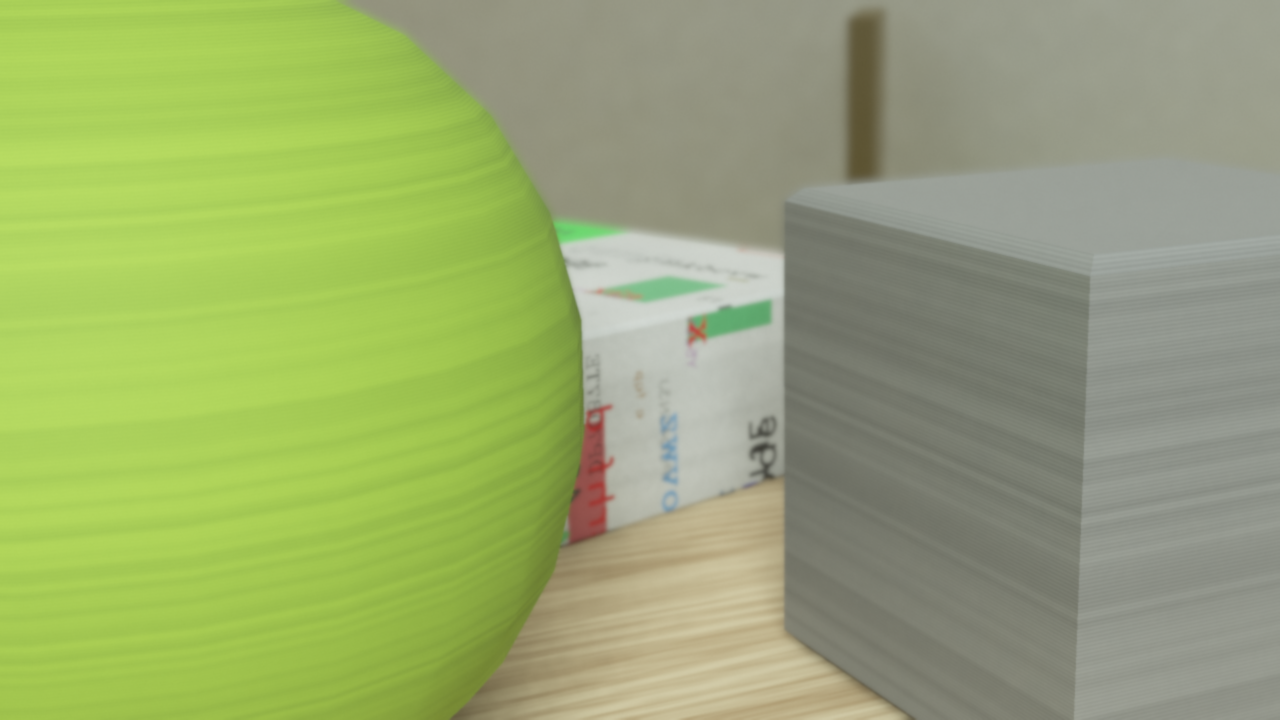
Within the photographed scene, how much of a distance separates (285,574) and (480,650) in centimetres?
2.4

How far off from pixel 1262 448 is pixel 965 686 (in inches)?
1.33

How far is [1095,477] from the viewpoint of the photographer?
0.146m

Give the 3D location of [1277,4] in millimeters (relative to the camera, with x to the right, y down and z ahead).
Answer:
(1258, -701, 3597)

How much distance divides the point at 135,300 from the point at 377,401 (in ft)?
0.058

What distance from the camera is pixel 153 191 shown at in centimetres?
12.0

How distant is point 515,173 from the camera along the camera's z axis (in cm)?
14.8

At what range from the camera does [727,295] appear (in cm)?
24.5

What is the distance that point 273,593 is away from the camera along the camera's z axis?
123mm

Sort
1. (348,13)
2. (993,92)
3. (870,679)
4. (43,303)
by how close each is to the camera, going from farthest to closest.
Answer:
(993,92)
(870,679)
(348,13)
(43,303)

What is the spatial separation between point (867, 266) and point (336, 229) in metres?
0.062

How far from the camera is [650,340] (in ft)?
0.760

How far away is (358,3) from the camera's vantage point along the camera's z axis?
4189mm

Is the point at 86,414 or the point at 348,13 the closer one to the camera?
the point at 86,414

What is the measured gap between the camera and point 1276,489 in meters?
0.154

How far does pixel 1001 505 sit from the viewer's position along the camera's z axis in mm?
156

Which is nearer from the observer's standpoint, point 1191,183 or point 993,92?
point 1191,183

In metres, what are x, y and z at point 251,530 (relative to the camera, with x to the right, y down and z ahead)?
(-0.026, 0.011, 0.121)

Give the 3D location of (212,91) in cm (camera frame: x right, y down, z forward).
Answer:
(-3.0, -1.9, 12.6)

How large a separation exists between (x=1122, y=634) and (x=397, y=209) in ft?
0.227

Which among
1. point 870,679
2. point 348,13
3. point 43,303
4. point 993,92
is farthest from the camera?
point 993,92
